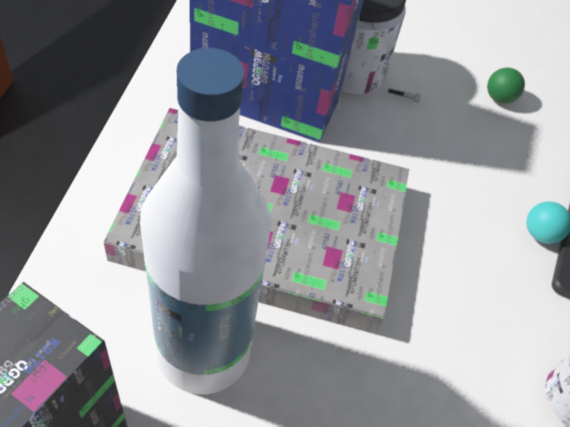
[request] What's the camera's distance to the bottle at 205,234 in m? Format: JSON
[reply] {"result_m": 0.353}
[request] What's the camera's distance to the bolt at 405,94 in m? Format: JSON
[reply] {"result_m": 0.729}
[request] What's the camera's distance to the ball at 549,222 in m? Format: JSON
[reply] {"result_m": 0.611}
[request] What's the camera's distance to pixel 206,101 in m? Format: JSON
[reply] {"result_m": 0.290}
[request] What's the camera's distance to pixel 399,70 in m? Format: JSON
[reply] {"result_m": 0.760}
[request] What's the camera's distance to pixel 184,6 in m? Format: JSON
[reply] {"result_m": 0.786}
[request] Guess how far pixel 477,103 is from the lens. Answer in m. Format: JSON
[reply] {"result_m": 0.743}
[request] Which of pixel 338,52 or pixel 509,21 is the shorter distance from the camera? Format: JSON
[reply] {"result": "pixel 338,52"}
